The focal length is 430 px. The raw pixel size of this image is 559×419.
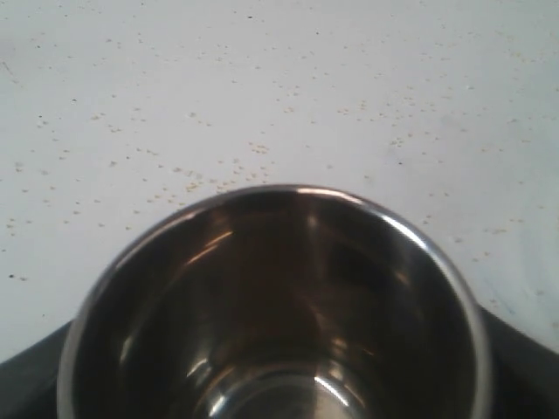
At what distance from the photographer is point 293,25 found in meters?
0.364

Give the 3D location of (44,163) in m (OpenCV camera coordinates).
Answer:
(-0.126, -0.014, 0.234)

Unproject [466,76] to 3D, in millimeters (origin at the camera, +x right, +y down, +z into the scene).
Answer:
(134, -81, 308)

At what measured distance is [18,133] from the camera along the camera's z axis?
25.3cm

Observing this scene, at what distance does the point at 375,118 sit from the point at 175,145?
124mm

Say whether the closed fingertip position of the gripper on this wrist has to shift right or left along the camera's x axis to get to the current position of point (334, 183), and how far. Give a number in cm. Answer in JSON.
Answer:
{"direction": "right", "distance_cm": 2.8}

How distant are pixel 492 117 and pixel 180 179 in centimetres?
19.6

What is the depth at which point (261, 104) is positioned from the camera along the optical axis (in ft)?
0.909

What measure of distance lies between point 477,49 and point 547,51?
0.181 feet

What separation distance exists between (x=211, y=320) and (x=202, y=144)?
14.3 centimetres

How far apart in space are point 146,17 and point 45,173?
198 mm

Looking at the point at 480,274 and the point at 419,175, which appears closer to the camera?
the point at 480,274

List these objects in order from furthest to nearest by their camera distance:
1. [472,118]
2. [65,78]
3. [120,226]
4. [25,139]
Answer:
[65,78] > [472,118] > [25,139] > [120,226]

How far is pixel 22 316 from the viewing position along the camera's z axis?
0.557 ft

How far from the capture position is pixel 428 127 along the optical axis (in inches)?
10.38

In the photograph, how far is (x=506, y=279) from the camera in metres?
0.186

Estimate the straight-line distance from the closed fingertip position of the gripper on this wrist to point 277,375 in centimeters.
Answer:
2.8

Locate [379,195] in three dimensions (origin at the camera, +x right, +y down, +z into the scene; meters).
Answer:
(0.052, 0.003, 0.221)

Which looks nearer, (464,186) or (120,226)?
(120,226)

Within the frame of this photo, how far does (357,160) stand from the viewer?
24.1cm

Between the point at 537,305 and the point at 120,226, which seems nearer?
the point at 537,305

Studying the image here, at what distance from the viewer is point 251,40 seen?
343 millimetres

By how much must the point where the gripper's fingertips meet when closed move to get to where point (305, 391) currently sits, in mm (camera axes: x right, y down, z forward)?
(6, 28, 10)

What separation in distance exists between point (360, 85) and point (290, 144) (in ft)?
0.270

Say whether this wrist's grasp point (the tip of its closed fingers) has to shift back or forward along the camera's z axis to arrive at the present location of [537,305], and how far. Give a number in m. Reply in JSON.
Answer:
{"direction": "forward", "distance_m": 0.058}

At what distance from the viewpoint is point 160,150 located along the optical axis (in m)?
0.239

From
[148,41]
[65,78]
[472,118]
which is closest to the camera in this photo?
[472,118]
